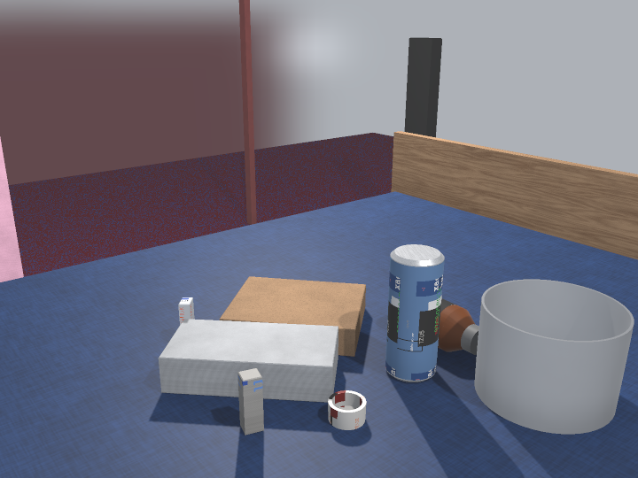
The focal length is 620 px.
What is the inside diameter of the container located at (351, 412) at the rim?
0.028 m

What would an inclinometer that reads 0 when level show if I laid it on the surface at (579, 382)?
89°

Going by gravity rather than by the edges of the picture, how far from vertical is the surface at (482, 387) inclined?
1°

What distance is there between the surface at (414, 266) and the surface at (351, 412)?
0.146 m

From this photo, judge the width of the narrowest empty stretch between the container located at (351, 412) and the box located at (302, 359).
0.010 m

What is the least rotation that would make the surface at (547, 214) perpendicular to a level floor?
0°

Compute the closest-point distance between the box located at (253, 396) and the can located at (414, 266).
0.149 m

